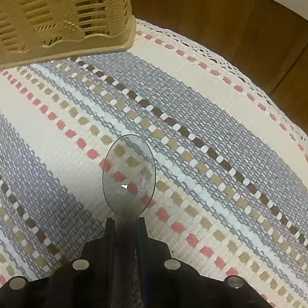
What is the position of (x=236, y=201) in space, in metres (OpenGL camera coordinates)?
(0.059, -0.032, -0.133)

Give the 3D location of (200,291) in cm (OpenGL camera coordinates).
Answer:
(1.9, -5.0, -6.2)

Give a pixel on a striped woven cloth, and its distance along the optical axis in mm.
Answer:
(210, 146), 146 mm

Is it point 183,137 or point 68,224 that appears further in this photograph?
point 183,137

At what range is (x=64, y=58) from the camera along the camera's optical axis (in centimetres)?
17.7

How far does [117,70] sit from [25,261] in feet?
0.571

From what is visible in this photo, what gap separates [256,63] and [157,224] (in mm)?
325

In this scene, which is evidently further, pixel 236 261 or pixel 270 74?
pixel 270 74

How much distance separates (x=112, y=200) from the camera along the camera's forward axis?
0.430 ft

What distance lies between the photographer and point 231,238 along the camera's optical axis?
12.5 centimetres

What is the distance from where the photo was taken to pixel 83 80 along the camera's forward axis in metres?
0.166

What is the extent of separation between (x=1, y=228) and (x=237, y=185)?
18.3cm

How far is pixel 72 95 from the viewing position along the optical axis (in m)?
0.160

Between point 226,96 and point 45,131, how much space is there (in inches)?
5.99

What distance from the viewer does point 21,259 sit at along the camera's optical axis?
11.2cm

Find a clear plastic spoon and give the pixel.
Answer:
(128, 173)

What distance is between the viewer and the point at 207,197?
5.26 inches

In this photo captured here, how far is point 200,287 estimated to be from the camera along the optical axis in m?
0.064
